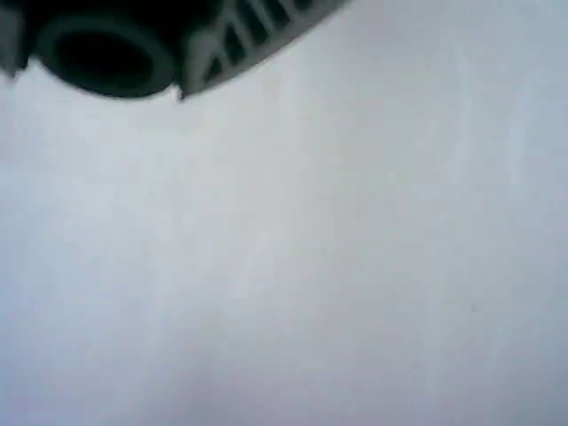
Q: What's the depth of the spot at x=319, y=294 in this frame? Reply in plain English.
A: It's 24.0 cm away.
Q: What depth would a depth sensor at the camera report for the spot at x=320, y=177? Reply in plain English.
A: Its depth is about 22.5 cm.
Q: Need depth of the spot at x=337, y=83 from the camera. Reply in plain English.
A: Looks like 21.4 cm.
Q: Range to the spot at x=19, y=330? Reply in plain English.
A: 25.4 cm from the camera.
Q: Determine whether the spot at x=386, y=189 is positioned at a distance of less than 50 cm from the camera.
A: yes
